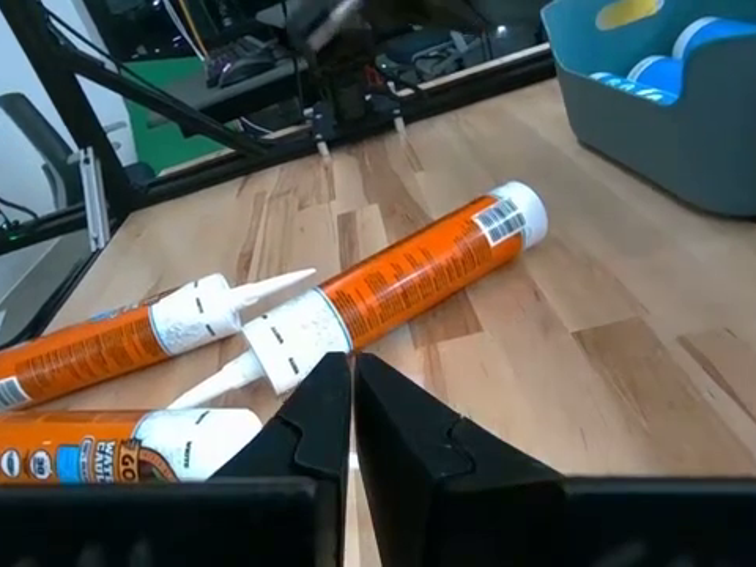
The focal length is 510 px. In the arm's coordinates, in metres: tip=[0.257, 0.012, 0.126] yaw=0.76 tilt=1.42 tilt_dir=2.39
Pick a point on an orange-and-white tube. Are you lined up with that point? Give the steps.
Orange-and-white tube: pixel (24, 448)
Where the gripper would land, going straight down: below the picture
Offset right in the picture ≈ -0.227 m
Offset up in the picture ≈ 0.131 m
Picture right, in the arm's axes = (cos(yaw), sin(yaw)) = (cos(0.76), sin(0.76)) = (0.725, 0.689)
Picture up, in the arm's axes = (-sin(yaw), cos(yaw)) = (-0.689, 0.725)
Move = offset right × picture right + offset up × picture up = -0.227 × (0.725, 0.689) + 0.131 × (-0.689, 0.725) = (-0.255, -0.061) m
Target = tip + move = (0.257, 0.012) + (-0.255, -0.061) = (0.002, -0.049) m
Distance to move = √((-0.255)² + (-0.061)²) = 0.262 m
Lined up (within 0.02 m)? 0.262 ≥ 0.02, so no
